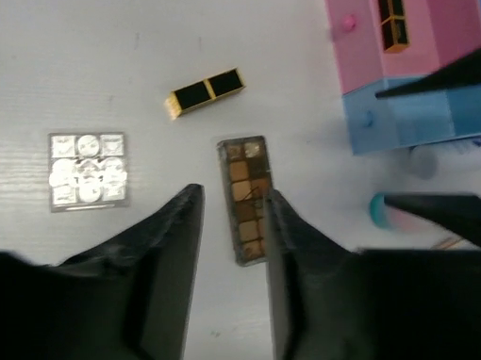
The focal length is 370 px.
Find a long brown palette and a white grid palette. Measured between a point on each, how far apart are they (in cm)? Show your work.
Long brown palette: at (246, 197), depth ~ 38.4 cm
White grid palette: at (88, 171), depth ~ 33.6 cm
Offset across the image ~ 14.7 cm
Depth offset = 38.4 - 33.6 = 4.8 cm
Straight-line distance = sqrt(offset across the image**2 + depth offset**2) = sqrt(14.7**2 + 4.8**2) = 15.5 cm
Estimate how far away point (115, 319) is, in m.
0.06
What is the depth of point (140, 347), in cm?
6.7
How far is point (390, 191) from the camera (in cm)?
45.3
